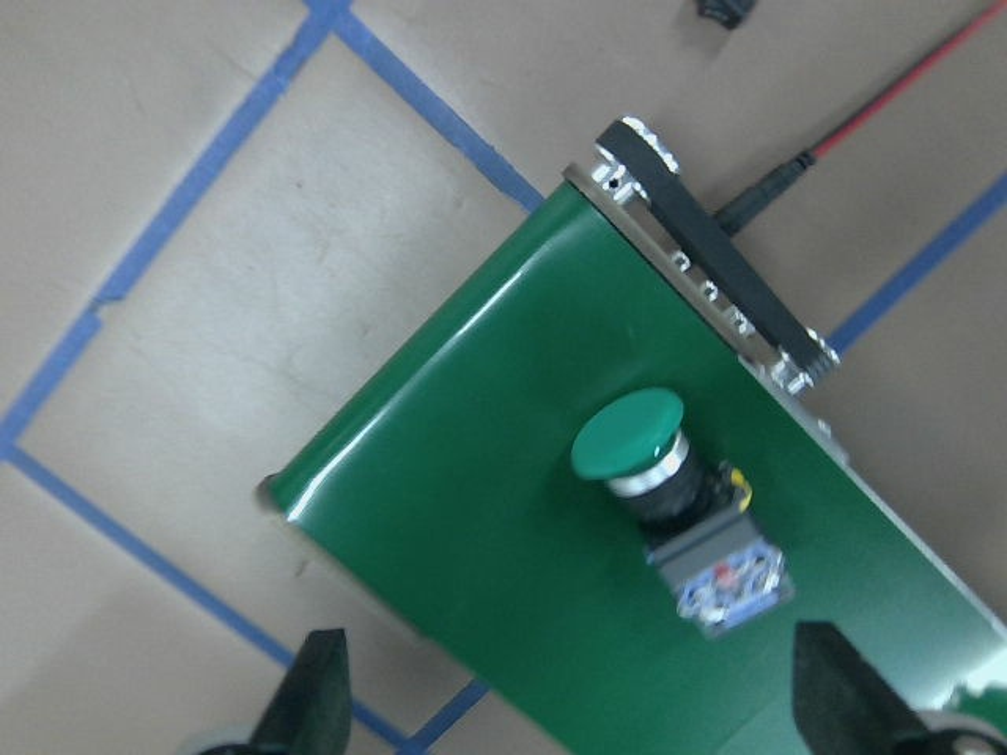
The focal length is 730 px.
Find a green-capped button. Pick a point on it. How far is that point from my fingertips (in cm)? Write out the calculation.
Where the fingertips would meet: at (564, 642), depth ≈ 16.0 cm
Green-capped button: at (631, 433), depth ≈ 23.5 cm
Forward = object depth - fingertip depth = 23.5 - 16.0 = 7.5 cm
Right of the fingertips ≈ 2.7 cm
Down from the fingertips ≈ -4.0 cm
Straight-line distance = √(forward² + right² + down²) = √(7.5² + 2.7² + (-4.0)²) = 8.9 cm
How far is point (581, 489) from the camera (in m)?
0.250
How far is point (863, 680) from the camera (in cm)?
11.9
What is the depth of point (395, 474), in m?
0.249
